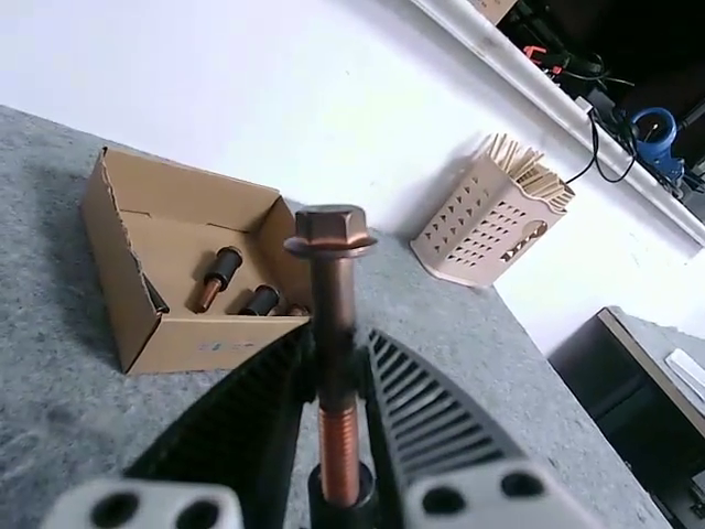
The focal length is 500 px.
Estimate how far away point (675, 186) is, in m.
0.945
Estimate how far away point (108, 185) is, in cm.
31.2
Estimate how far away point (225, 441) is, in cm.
9.1
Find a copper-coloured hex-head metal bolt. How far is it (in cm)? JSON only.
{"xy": [332, 231], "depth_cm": 10.6}
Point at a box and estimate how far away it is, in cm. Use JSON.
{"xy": [160, 217], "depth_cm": 39.7}
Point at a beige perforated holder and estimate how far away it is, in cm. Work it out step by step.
Location: (488, 223)
Edges: (448, 279), (519, 185)
Apparent size = √((519 - 448)² + (279 - 185)²) = 118 px
Physical size ≈ 16.2 cm
Depth = focal length · physical size / apparent size = 500 · 16.2 / 118 = 68.6 cm
